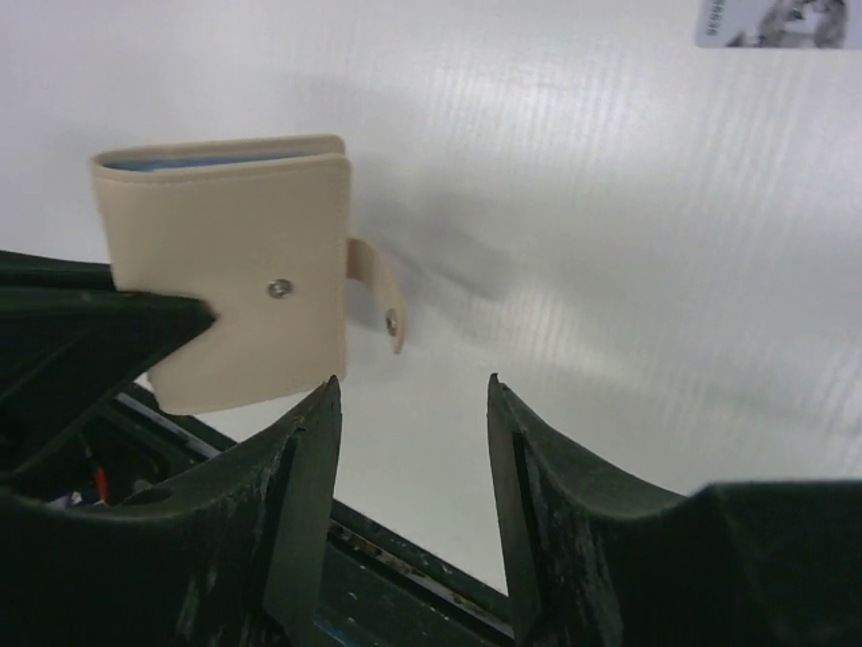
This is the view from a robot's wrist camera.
Compute the distance between the fingertips and the silver-grey credit card at 732,23. around 160 millimetres
How far would my fingertips travel in a straight line to get to the tan card holder at 235,225? around 81 millimetres
